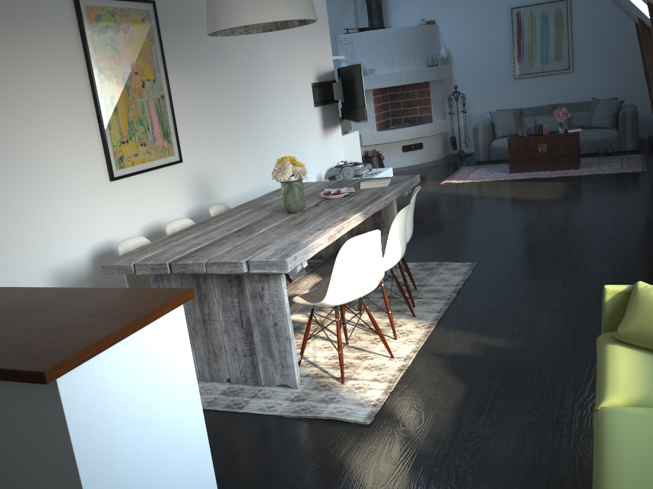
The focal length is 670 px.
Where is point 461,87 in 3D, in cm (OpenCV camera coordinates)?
(242, -280, 1210)

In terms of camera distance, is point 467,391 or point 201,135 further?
point 201,135

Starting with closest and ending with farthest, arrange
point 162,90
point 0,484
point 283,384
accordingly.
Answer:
1. point 0,484
2. point 283,384
3. point 162,90

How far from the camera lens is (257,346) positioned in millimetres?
3642

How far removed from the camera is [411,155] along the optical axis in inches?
462

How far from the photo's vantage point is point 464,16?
11770mm

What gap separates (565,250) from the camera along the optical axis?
5535 mm

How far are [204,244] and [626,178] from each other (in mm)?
6174

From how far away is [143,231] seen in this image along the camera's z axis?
4.76m

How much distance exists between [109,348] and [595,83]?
11.0 meters

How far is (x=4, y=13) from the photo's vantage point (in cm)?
373

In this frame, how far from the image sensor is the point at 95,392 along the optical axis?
201 cm

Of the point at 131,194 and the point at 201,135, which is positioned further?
the point at 201,135

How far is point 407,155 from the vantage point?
38.4 ft

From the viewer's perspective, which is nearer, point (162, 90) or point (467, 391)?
point (467, 391)

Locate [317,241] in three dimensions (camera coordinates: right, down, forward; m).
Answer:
(-0.05, -0.02, 3.53)

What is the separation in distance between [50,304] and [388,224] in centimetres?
319

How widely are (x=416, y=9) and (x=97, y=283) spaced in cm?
942

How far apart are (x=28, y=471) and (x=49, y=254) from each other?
2173 millimetres

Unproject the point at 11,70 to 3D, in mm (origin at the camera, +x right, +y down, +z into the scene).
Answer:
(-1765, -976, 3759)

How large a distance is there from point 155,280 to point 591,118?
875cm

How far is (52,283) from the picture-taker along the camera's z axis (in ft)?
13.1

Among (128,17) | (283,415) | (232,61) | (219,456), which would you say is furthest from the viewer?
(232,61)
